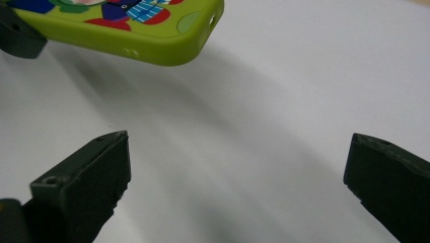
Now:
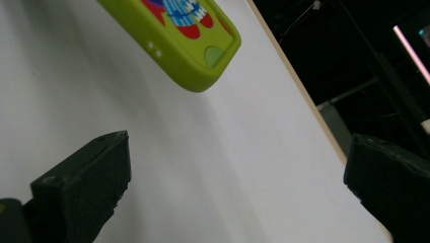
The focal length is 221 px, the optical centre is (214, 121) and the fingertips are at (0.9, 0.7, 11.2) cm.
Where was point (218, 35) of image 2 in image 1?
[192, 2]
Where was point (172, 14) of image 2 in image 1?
[138, 16]
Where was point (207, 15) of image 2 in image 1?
out of view
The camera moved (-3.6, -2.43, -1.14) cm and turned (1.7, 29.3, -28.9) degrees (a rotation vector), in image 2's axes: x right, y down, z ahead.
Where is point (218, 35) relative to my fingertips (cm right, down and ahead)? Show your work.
In image 1: (192, 2)
Lens distortion: small
With the camera's turn undone = (192, 2) rotated by (-1.7, -29.3, 28.9) degrees = (140, -29)
Disparity in x = 140 - 218 = -78 px
Pixels from centre = 140 - 214 = -74 px
Depth = (focal length * move right - pixels from centre * move ahead) / disparity = (221 * (-3.6) - (-74) * (-1.14)) / (-78) = (-795.6 - 84.36) / (-78) = -879.96 / (-78) = 11.3 cm
Right of the camera = (x - centre x) * depth / focal length = (218 - 214) * 11.3 / 221 = 0.2 cm
Down from the camera = (y - centre y) * depth / focal length = (35 - 121) * 11.3 / 221 = -4.4 cm
From the fingertips = (right, down, depth) - fingertips = (0.2, -4.4, 11.3) - (0.9, 0.7, 11.2) = (-0.7, -5.1, 0.1) cm
Between the fingers? no
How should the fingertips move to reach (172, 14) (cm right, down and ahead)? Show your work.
In image 1: (138, 16)
Lens distortion: small
With the camera's turn undone = (138, 16) rotated by (-1.7, -29.3, 28.9) degrees = (68, -68)
Disparity in x = 68 - 172 = -104 px
Pixels from centre = 68 - 214 = -146 px
Depth = (focal length * move right - pixels from centre * move ahead) / disparity = (221 * (-3.6) - (-146) * (-1.14)) / (-104) = (-795.6 - 166.44) / (-104) = -962.04 / (-104) = 9.3 cm
Right of the camera = (x - centre x) * depth / focal length = (172 - 214) * 9.3 / 221 = -1.8 cm
Down from the camera = (y - centre y) * depth / focal length = (14 - 121) * 9.3 / 221 = -4.5 cm
From the fingertips = (right, down, depth) - fingertips = (-1.8, -4.5, 9.3) - (0.9, 0.7, 11.2) = (-2.7, -5.2, -1.9) cm
Between the fingers? no
